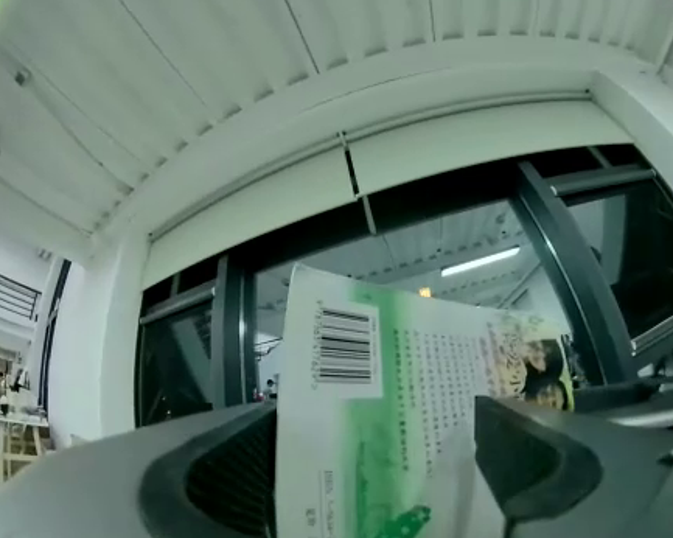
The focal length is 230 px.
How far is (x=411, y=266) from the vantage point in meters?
3.440

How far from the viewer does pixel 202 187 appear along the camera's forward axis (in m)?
1.482

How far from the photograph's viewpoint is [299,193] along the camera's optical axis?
4.030 feet

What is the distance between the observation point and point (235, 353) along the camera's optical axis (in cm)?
111.5

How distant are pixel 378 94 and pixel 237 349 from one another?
1.524 meters

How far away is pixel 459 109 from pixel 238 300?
163.4cm

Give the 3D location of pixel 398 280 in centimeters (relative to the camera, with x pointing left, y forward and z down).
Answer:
(-94.0, 346.2, 17.3)

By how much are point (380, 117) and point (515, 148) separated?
2.420 ft

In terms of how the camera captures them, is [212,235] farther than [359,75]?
Yes

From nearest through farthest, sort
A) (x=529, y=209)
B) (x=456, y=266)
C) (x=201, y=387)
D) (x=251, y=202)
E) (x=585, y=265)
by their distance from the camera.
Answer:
(x=585, y=265), (x=529, y=209), (x=201, y=387), (x=251, y=202), (x=456, y=266)

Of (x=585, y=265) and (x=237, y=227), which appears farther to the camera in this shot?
(x=237, y=227)

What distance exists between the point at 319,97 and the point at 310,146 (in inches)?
11.23

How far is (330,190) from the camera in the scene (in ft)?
3.786

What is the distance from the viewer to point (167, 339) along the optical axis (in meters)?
1.349

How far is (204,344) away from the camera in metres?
1.195

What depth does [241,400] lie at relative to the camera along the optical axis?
102.2 cm

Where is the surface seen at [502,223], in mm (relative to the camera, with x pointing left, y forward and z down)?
(-2232, 2685, -671)

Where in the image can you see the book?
(384, 433)
